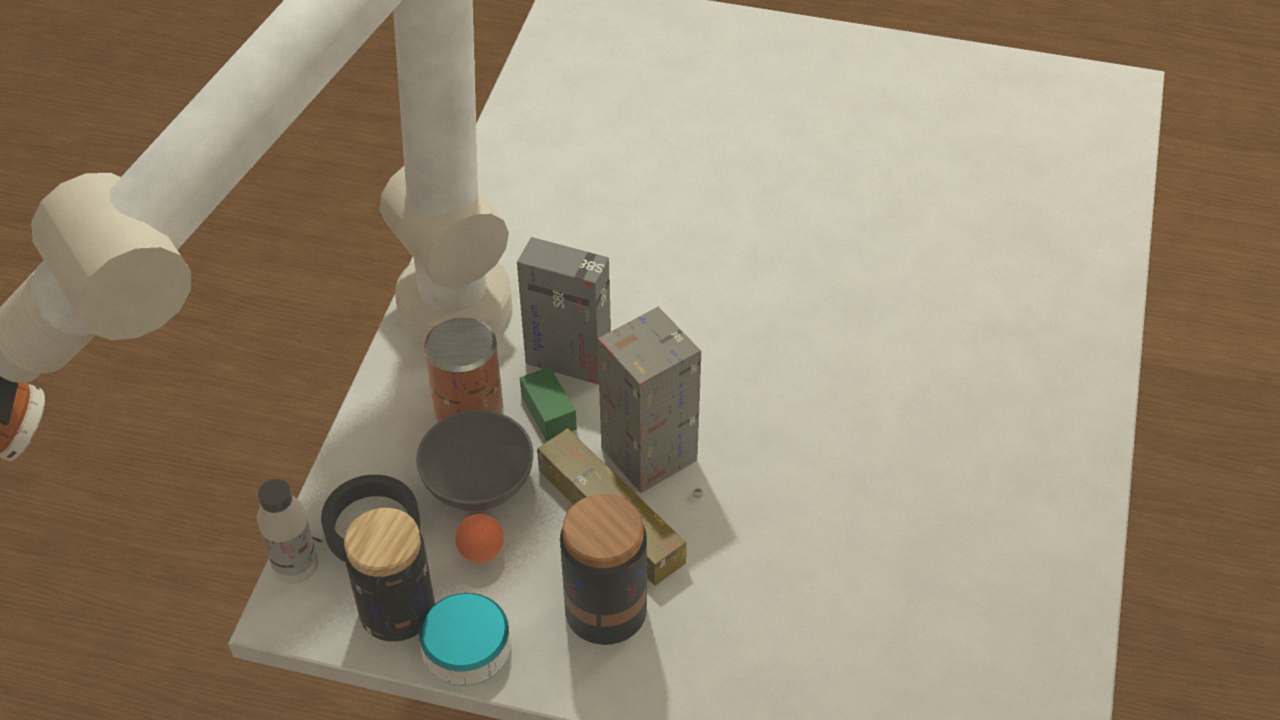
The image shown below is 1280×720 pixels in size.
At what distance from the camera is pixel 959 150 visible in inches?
80.19

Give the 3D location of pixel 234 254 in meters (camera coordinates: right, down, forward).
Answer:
(-0.726, -0.189, 2.976)

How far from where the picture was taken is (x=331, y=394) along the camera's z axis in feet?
9.074

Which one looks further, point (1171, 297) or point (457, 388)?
point (1171, 297)

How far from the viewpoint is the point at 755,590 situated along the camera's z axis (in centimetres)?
162.9

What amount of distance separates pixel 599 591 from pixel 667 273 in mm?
505

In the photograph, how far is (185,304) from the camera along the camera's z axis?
9.507 ft

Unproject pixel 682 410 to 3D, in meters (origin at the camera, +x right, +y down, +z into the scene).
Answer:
(0.042, 0.050, 1.647)

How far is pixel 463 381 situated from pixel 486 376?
25 mm

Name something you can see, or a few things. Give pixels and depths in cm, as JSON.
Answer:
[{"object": "bowl", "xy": [475, 459], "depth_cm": 172.9}]

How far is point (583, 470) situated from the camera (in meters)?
1.676

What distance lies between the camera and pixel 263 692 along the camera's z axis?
2.407m

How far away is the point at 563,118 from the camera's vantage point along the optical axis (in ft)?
6.816

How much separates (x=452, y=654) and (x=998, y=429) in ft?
2.053

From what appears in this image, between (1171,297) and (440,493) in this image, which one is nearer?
(440,493)

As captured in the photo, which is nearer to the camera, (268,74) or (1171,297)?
(268,74)

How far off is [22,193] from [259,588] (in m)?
1.723

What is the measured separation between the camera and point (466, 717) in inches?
93.68
